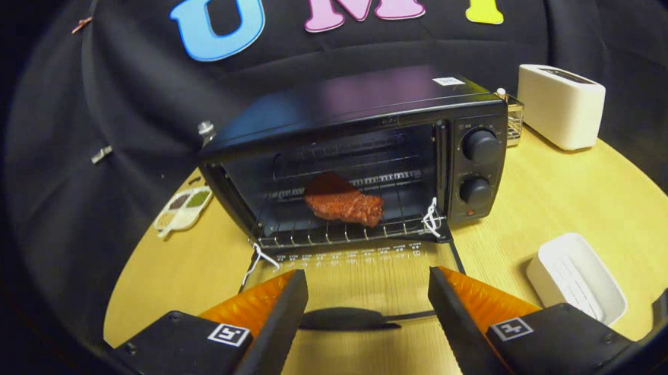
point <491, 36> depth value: 21 in
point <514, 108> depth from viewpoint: 14 in
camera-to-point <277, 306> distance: 4 in
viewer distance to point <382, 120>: 8 in
